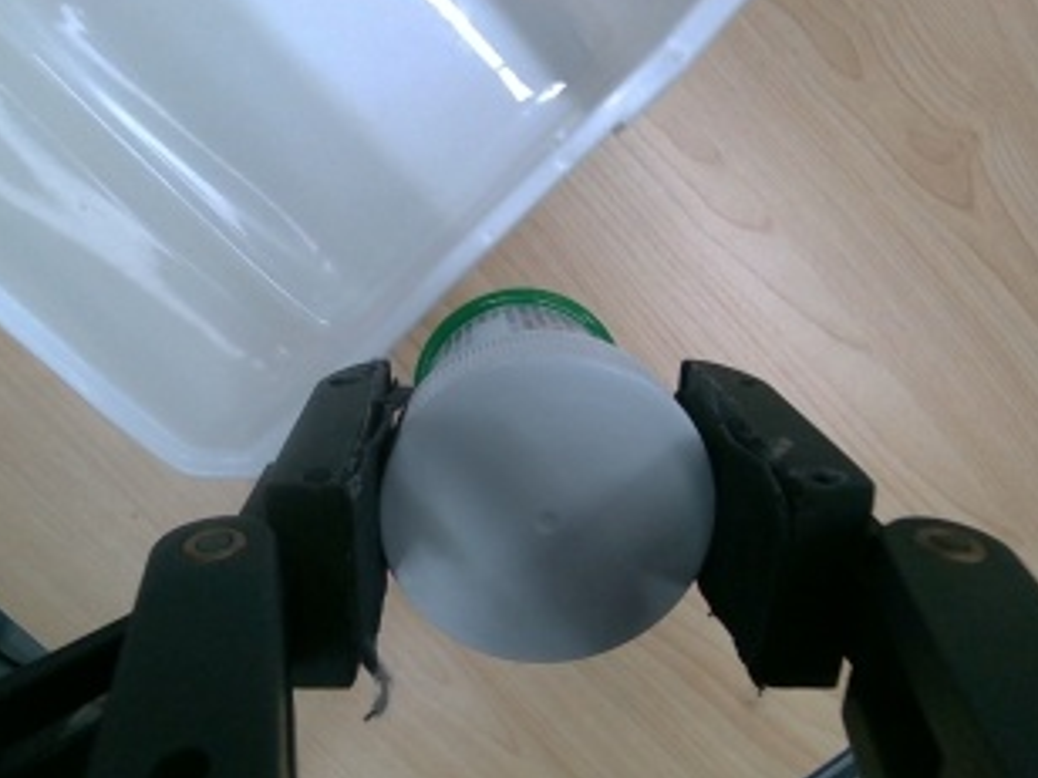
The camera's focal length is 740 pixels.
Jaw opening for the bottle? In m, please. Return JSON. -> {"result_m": 0.039}
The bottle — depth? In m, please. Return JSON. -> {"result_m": 0.085}
